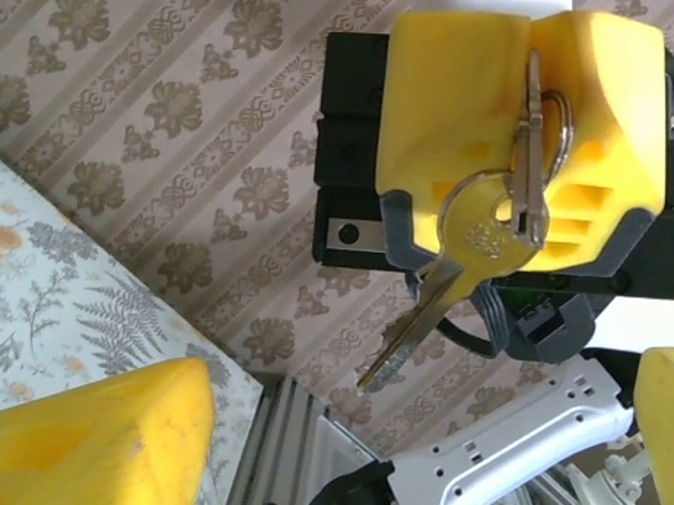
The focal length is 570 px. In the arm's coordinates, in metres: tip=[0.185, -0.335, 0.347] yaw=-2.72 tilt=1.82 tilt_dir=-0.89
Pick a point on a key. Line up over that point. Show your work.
Key: pixel (482, 248)
Spot straight below the gripper: (424, 381)
Error right in the picture ~ -0.005 m (as if seen from straight overhead; perspective puts the point's pixel right of the landing spot)
Error up in the picture ~ 0.019 m
Picture right, in the arm's axes = (cos(yaw), sin(yaw)) = (cos(-2.72), sin(-2.72)) = (-0.912, -0.409)
Picture up, in the arm's axes = (-sin(yaw), cos(yaw)) = (0.409, -0.912)
Move = error right * picture right + error up * picture up = -0.005 * (-0.912, -0.409) + 0.019 * (0.409, -0.912) = (0.012, -0.015) m
New position = tip + move = (0.185, -0.335) + (0.012, -0.015) = (0.197, -0.350) m
Distance to move = sqrt(0.012**2 + (-0.015)**2) = 0.019 m
Lined up already (within 0.02 m)? 0.019 < 0.02, so yes
